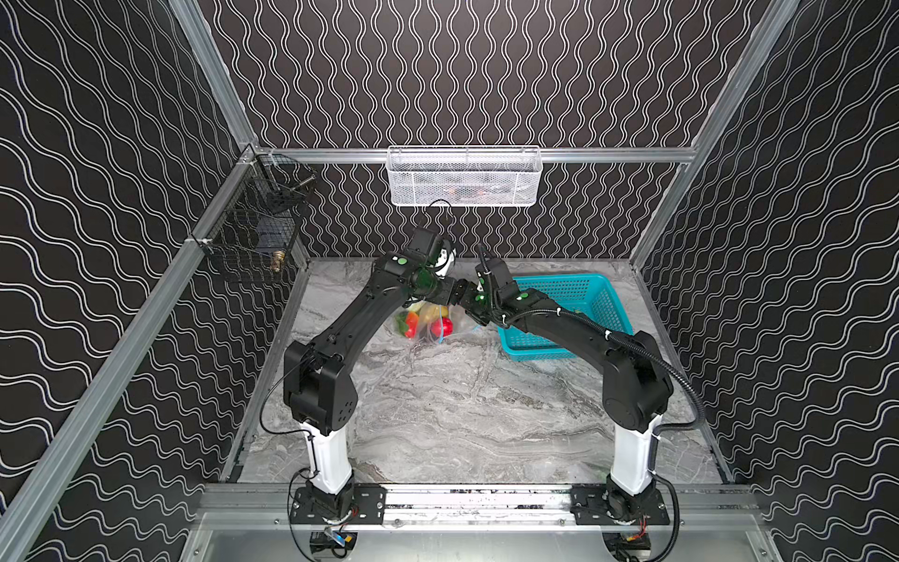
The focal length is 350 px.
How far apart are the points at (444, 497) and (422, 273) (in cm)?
51.8
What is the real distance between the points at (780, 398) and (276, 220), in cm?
121.9
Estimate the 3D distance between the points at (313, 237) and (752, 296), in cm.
123.5
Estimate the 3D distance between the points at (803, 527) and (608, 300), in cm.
59.2
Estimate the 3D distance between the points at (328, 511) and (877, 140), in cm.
112.7
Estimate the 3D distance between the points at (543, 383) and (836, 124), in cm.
75.5
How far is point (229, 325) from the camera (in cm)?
85.7
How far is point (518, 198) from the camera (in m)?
0.93
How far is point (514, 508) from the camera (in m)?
0.77
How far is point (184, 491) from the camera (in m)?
0.72
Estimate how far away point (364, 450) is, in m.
0.84
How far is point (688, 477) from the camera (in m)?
0.80
